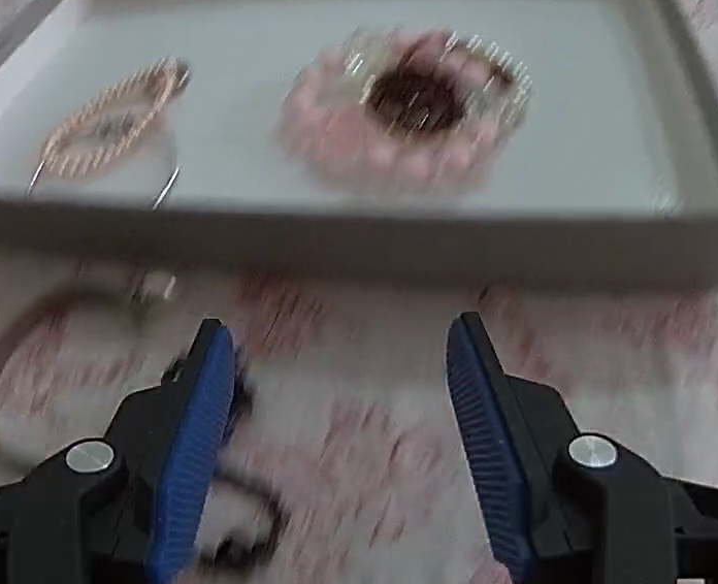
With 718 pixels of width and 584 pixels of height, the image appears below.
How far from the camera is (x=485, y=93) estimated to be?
0.221m

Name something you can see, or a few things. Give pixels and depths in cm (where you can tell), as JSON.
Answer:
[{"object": "pearl bracelet", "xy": [116, 121]}, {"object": "black bead bracelet", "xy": [245, 518]}, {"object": "grey tray", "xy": [323, 230], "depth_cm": 17.5}, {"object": "silver bangle", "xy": [43, 339]}]

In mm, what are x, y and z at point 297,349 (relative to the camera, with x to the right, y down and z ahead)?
(-18, 17, 188)

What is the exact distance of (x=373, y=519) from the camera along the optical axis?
154mm

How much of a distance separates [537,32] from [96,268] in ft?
0.709

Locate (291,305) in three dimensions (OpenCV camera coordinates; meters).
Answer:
(-0.021, 0.004, 0.198)

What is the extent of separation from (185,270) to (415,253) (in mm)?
80

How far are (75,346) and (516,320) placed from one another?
0.460ft

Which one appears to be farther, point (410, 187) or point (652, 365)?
point (410, 187)

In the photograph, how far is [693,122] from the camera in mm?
202

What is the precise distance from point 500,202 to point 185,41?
0.193 m

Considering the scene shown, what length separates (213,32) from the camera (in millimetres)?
304

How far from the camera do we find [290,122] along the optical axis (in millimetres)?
244

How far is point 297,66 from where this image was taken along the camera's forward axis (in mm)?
274

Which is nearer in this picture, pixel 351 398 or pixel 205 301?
pixel 351 398

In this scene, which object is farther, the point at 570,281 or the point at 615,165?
the point at 615,165

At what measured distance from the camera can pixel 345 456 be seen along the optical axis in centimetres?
16.6

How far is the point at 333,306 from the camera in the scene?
195mm
